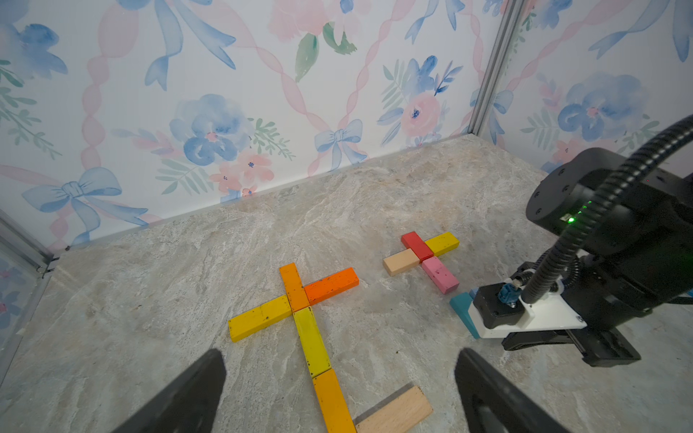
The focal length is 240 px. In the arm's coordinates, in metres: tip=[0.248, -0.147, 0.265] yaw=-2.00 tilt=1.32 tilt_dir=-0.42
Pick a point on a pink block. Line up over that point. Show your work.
Pink block: pixel (444, 278)
Going straight down, the gripper lands: below the image
Error right in the image ~ 0.164 m
Error up in the image ~ 0.206 m
Image right, in the arm's axes = (cos(yaw), sin(yaw)) = (cos(-2.00), sin(-2.00)) = (-0.416, -0.909)
Image up, in the arm's axes = (-sin(yaw), cos(yaw)) = (0.909, -0.416)
Move = error right * image right + error up * image up = 0.164 * (-0.416, -0.909) + 0.206 * (0.909, -0.416) = (0.119, -0.235) m
New position = tip + move = (0.248, -0.147) + (0.119, -0.235) = (0.367, -0.382) m
Length of the move = sqrt(0.119**2 + (-0.235)**2) = 0.263 m
Lined up already (within 0.02 m)? 0.263 >= 0.02, so no
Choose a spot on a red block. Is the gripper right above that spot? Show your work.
Red block: pixel (412, 241)
Going straight down, the gripper lands: below the image
Error right in the image ~ 0.130 m
Error up in the image ~ 0.286 m
Image right, in the arm's axes = (cos(yaw), sin(yaw)) = (cos(-2.00), sin(-2.00)) = (-0.416, -0.909)
Image up, in the arm's axes = (-sin(yaw), cos(yaw)) = (0.909, -0.416)
Move = error right * image right + error up * image up = 0.130 * (-0.416, -0.909) + 0.286 * (0.909, -0.416) = (0.206, -0.237) m
New position = tip + move = (0.248, -0.147) + (0.206, -0.237) = (0.454, -0.384) m
Length of the move = sqrt(0.206**2 + (-0.237)**2) = 0.314 m
Lined up (within 0.02 m)? 0.314 >= 0.02, so no
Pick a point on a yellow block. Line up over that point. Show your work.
Yellow block: pixel (263, 316)
Going straight down, the gripper lands: below the image
Error right in the image ~ -0.123 m
Error up in the image ~ 0.145 m
Image right, in the arm's axes = (cos(yaw), sin(yaw)) = (cos(-2.00), sin(-2.00)) = (-0.416, -0.909)
Image up, in the arm's axes = (-sin(yaw), cos(yaw)) = (0.909, -0.416)
Move = error right * image right + error up * image up = -0.123 * (-0.416, -0.909) + 0.145 * (0.909, -0.416) = (0.183, 0.051) m
New position = tip + move = (0.248, -0.147) + (0.183, 0.051) = (0.431, -0.096) m
Length of the move = sqrt(0.183**2 + 0.051**2) = 0.190 m
Lined up already (within 0.02 m)? 0.190 >= 0.02, so no
